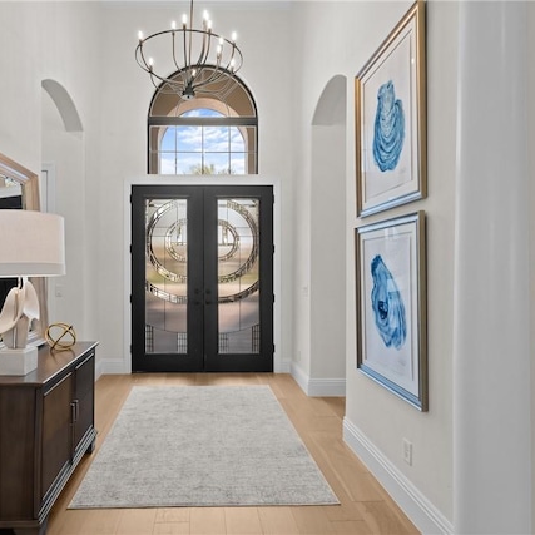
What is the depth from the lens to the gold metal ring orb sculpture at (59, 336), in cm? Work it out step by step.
Edges: (44, 336), (76, 336)
Physical size parallel to the image plane ≈ 19.6 cm
Apparent size = 76 - 44 = 32 px
Focal length ≈ 470 px
Depth = focal length · physical size / apparent size = 470 · 19.6 / 32 = 287.9 cm
